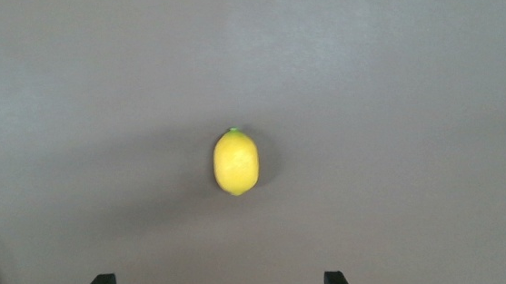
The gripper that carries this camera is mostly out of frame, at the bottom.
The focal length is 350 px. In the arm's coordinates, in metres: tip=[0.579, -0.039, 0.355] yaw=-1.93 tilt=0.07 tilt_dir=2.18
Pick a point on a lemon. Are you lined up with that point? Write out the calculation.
Lemon: pixel (235, 150)
Spot straight below the gripper: (243, 154)
Gap right in the image ≈ -0.010 m
Gap up in the image ≈ 0.006 m
Image right, in the arm's axes = (cos(yaw), sin(yaw)) = (cos(-1.93), sin(-1.93)) = (-0.352, -0.936)
Image up, in the arm's axes = (-sin(yaw), cos(yaw)) = (0.936, -0.352)
Move = gap right × image right + gap up × image up = -0.010 × (-0.352, -0.936) + 0.006 × (0.936, -0.352) = (0.009, 0.007) m
Goal = tip + move = (0.579, -0.039) + (0.009, 0.007) = (0.588, -0.032) m
Distance to move = √(0.009² + 0.007²) = 0.011 m
Lined up (within 0.02 m)? 0.011 < 0.02, so yes
